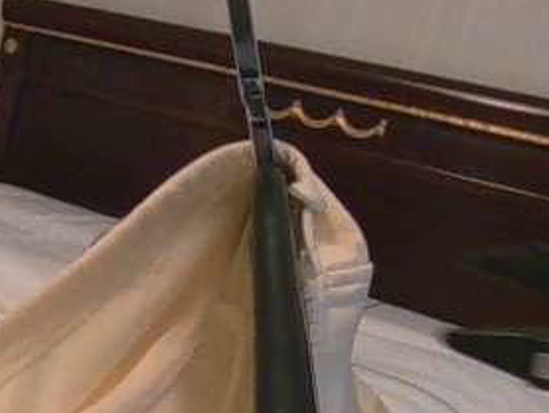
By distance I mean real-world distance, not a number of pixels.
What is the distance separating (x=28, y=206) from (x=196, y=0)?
71.0cm

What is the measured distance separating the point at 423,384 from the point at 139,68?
141.6cm

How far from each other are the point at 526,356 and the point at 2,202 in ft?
5.377

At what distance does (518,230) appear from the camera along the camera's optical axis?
1712 mm

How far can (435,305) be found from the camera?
1754 millimetres

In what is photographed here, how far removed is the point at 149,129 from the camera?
2.069 m

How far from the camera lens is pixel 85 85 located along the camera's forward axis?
2.149 m

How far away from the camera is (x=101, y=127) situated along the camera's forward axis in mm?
2124

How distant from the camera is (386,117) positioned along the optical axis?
72.31 inches

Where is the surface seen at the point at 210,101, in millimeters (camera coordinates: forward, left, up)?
(2009, 163, 258)

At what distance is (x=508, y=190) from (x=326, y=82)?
19.47 inches

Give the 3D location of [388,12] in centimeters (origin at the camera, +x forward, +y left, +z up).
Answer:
(190.6, -26.3, 44.4)

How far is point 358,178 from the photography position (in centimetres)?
184.9

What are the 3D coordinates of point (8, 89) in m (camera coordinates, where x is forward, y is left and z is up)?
(2.223, 0.747, 0.324)

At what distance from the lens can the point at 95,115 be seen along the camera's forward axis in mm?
2134

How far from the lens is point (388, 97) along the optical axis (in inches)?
72.38
